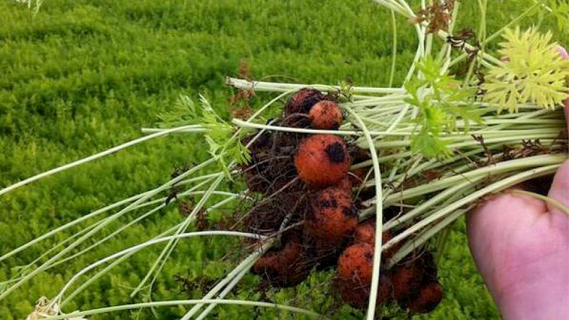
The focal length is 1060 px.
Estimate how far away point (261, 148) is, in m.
0.822
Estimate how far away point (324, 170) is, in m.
0.768
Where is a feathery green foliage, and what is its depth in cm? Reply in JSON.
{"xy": [438, 108], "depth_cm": 70.6}
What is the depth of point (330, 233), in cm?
76.9
